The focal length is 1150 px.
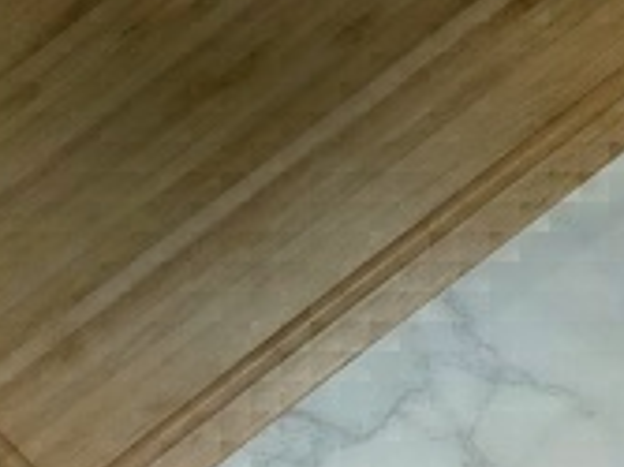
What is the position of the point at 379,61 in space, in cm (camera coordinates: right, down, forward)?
(2.5, -6.5, 43.9)

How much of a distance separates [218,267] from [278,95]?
0.226 ft

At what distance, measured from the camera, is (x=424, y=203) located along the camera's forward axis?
0.437m

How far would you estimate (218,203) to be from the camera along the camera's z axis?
0.433 metres

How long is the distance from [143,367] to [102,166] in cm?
7.7

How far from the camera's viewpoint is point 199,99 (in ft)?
1.429

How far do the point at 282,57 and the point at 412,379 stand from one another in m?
0.131

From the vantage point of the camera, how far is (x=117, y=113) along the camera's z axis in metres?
0.434

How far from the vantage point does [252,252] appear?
43.2 centimetres

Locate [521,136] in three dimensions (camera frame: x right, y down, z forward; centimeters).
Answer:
(7.7, -3.6, 44.1)

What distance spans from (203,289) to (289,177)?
5.3cm

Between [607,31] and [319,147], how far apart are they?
0.115 m

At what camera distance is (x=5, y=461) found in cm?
42.3

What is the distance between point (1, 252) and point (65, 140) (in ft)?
0.161

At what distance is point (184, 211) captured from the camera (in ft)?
1.418

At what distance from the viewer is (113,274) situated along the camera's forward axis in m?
0.429

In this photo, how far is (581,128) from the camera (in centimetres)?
44.4

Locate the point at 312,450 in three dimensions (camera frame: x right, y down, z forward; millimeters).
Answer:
(-1, 81, 443)
